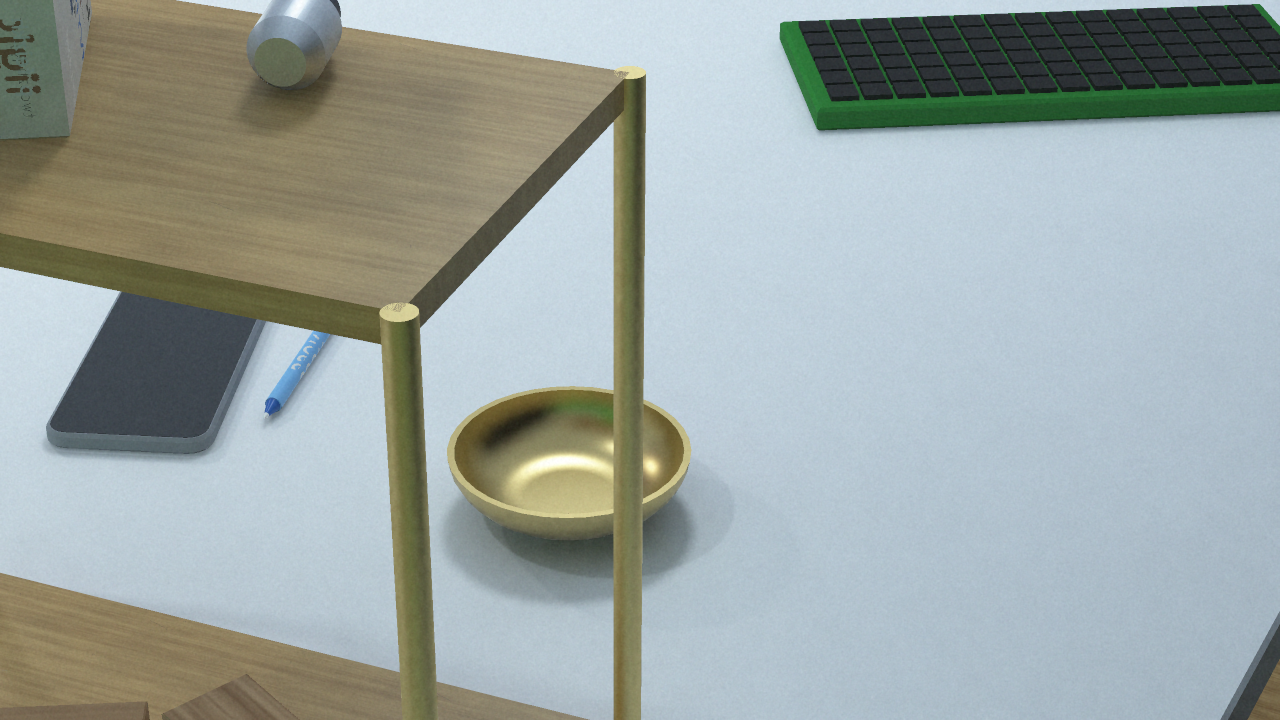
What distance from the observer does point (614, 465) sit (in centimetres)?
80.3

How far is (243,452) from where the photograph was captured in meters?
1.04

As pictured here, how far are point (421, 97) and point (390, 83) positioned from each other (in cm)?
1.4

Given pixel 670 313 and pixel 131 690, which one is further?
pixel 670 313

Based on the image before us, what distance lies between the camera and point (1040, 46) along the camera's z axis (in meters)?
1.40

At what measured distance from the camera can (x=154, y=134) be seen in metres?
0.69

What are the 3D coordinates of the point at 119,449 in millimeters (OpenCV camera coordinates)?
(-228, 39, 1039)

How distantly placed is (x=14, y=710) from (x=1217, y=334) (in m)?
0.60

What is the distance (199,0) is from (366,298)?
93.5 cm

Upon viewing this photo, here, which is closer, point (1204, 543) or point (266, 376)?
point (1204, 543)

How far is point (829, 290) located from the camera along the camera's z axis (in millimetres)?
1172

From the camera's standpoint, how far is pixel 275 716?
0.81 meters

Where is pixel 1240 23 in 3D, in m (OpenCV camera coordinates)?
(0.362, -0.203, 1.432)

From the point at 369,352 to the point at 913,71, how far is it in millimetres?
409

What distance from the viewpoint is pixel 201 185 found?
662 mm

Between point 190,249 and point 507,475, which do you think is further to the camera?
point 507,475

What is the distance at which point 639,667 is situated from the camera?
0.84 m
